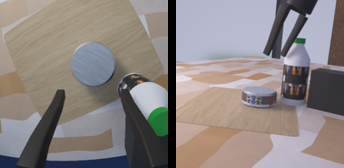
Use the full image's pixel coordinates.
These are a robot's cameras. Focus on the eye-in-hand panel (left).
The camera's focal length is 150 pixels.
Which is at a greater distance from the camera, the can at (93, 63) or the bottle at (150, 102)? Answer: the can
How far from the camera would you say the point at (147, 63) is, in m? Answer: roughly 0.278 metres
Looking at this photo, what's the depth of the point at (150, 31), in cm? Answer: roughly 26.4 centimetres
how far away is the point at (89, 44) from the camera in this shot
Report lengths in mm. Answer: roughly 251 millimetres
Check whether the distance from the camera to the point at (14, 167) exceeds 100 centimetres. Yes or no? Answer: no
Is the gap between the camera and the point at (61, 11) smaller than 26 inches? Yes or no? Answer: yes
